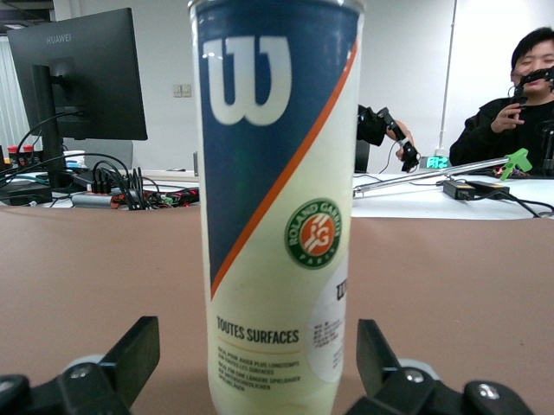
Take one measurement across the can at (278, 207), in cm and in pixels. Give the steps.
Actual span ≈ 6.5 cm
Endpoints: (201, 207), (351, 207)
Span in the image = 351 - 201 = 150 px
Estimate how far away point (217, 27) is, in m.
0.116
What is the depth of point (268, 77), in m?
0.116
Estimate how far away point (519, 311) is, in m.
0.298
